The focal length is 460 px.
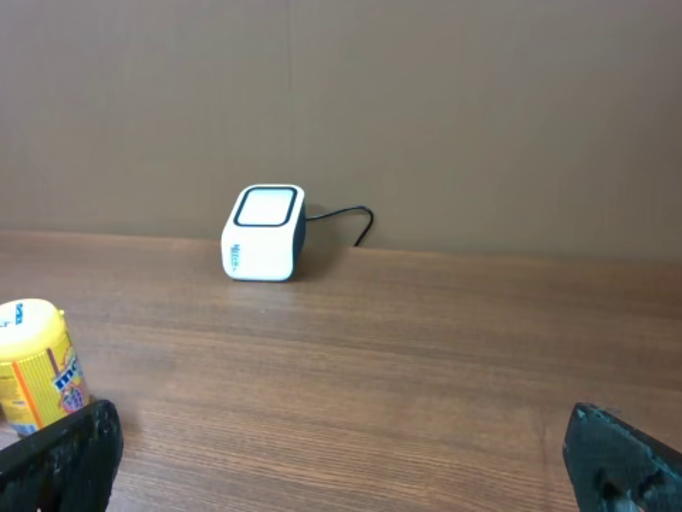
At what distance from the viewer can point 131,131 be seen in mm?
675

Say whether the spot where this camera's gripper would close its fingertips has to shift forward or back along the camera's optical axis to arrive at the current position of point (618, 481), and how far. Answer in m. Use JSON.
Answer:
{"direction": "back", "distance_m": 0.018}

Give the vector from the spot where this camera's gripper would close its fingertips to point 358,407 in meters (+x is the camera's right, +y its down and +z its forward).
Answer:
(0.014, 0.087, 0.274)

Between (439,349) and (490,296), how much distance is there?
0.121 metres

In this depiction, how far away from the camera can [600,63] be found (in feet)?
1.697

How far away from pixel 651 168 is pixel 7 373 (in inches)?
26.74

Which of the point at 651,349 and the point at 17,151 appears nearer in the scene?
the point at 651,349

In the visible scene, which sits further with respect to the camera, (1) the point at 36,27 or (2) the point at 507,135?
(1) the point at 36,27

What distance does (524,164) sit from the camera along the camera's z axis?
582mm

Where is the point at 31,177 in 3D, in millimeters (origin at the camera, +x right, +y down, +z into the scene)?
(-501, -128, 743)

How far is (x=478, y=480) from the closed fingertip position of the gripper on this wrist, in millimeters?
253

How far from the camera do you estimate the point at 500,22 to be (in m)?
0.521

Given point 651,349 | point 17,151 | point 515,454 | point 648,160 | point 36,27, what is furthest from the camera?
point 17,151

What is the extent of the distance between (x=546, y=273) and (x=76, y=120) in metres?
0.696

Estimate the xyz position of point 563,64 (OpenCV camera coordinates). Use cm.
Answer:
(25.7, -22.1, 52.6)

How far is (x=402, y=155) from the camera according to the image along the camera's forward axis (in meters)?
0.609

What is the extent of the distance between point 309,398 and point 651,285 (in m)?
0.423

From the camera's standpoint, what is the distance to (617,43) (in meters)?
0.506

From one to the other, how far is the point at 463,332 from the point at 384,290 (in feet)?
0.375

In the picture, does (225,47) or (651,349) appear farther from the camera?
(225,47)

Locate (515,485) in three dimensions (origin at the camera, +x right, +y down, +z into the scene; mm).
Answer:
(113, 149, 297)

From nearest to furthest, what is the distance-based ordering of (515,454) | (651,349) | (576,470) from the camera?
(576,470) → (515,454) → (651,349)

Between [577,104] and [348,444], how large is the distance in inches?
18.38

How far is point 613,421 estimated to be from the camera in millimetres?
81

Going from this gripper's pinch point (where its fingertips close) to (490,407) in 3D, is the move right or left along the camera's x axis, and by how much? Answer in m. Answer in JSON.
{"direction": "right", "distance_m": 0.118}

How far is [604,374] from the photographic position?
1.286 feet

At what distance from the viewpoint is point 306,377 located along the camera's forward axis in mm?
404
